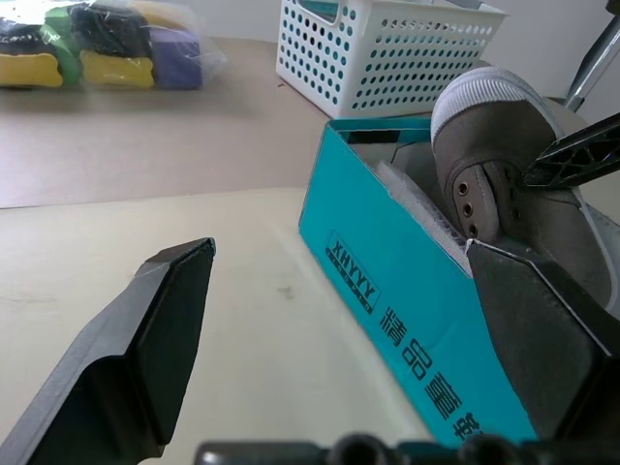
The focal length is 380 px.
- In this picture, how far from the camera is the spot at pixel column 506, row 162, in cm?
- 18.3cm or so.
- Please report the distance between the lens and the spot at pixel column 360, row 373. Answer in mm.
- I'd say 204mm.
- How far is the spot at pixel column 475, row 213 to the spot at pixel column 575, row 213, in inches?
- The distance is about 1.6in.
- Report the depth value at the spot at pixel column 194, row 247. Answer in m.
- The depth is 0.091m.
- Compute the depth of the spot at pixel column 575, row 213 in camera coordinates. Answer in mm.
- Somewhere near 168mm.
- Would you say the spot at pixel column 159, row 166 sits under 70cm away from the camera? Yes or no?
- Yes
